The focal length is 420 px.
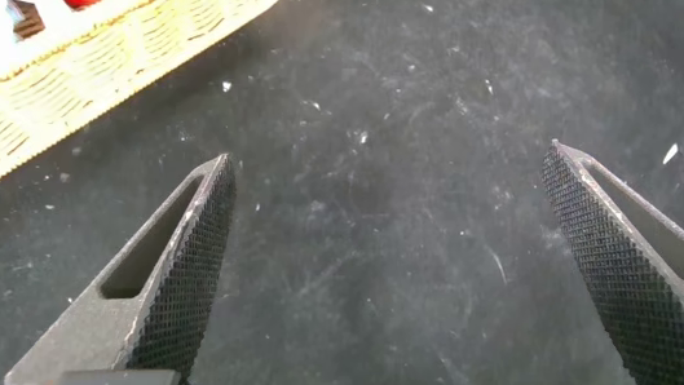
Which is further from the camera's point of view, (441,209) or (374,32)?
(374,32)

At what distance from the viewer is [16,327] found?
0.675ft

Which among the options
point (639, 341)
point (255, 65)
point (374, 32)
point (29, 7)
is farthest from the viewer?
point (374, 32)

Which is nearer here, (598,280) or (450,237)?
(598,280)

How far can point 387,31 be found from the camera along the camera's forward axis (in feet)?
0.961

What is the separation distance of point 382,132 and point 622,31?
0.239 metres

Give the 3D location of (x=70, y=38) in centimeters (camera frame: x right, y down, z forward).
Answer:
(-12.2, -7.0, 18.8)

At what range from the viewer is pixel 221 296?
0.222 meters

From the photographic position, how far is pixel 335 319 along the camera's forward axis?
0.740 ft

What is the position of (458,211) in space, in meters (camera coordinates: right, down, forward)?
(0.072, 0.011, 0.256)

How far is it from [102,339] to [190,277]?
24 mm

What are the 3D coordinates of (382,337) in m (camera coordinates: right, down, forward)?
(0.022, 0.078, 0.226)

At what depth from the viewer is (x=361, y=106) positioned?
0.270 m

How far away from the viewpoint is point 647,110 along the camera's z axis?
30.9 centimetres

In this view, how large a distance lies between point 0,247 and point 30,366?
0.192m

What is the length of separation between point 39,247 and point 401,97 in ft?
0.732

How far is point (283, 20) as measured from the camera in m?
0.282

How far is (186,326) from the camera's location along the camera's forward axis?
3.55 inches

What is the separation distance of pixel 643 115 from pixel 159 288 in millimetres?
356

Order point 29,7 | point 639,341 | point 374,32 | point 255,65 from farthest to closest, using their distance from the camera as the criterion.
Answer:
point 374,32
point 255,65
point 29,7
point 639,341

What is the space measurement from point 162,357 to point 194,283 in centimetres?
1.9

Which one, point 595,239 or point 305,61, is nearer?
point 595,239

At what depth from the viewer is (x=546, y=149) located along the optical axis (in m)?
0.282
